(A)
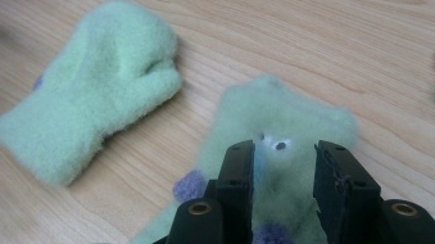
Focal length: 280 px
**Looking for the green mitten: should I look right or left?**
left

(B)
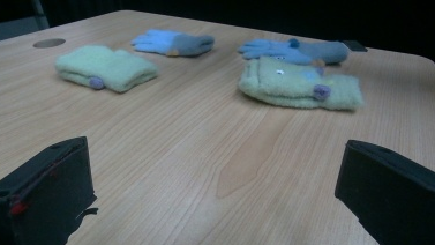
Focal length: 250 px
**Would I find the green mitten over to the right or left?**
right

